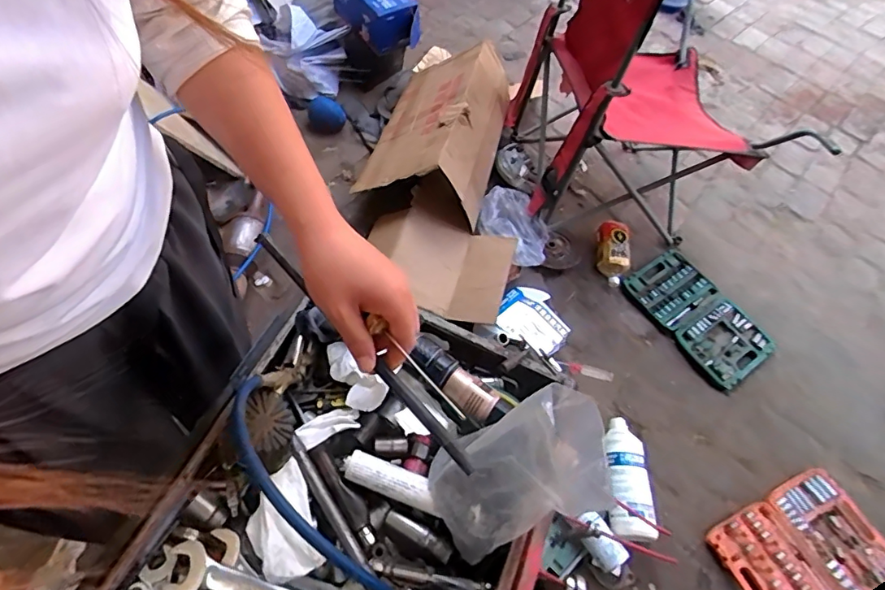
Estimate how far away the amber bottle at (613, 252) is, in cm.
160.6
